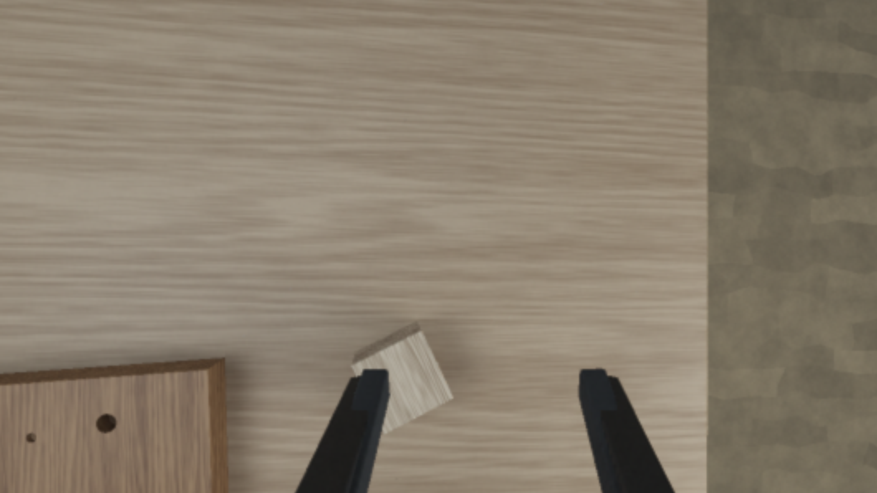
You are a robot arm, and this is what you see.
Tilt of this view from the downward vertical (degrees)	5 degrees
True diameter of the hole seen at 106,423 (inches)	0.4 in
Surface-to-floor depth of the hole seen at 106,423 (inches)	0.6 in
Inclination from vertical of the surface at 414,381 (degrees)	90 degrees
